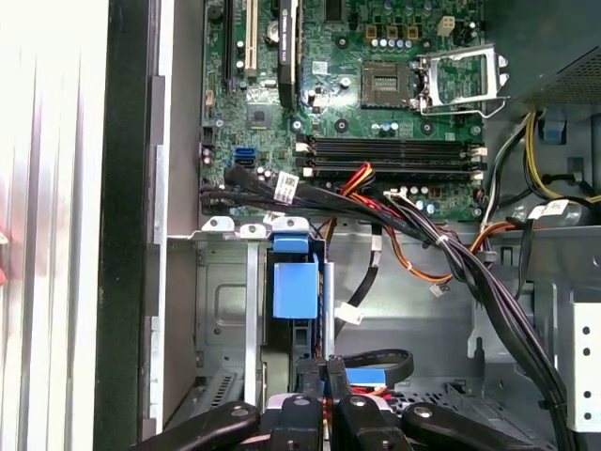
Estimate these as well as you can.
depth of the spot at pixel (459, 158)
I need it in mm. about 316mm
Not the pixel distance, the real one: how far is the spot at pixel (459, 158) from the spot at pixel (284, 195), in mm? about 166mm
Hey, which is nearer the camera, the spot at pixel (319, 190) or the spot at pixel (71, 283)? the spot at pixel (319, 190)
